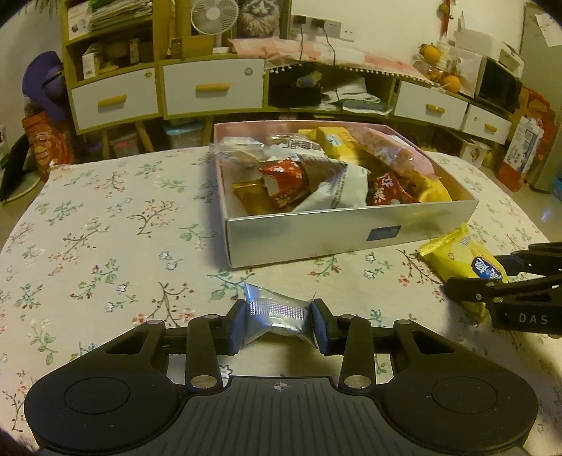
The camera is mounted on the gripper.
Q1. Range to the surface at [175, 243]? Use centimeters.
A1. 21.4 centimeters.

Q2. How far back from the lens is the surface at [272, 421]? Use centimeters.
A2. 4.8 centimeters.

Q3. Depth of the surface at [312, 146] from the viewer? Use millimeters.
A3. 251 millimeters.

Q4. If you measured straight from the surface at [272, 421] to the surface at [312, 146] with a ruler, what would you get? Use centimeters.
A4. 24.7 centimeters.

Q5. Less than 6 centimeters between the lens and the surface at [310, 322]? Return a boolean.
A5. False

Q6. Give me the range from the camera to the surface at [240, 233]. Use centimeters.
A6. 17.1 centimeters.

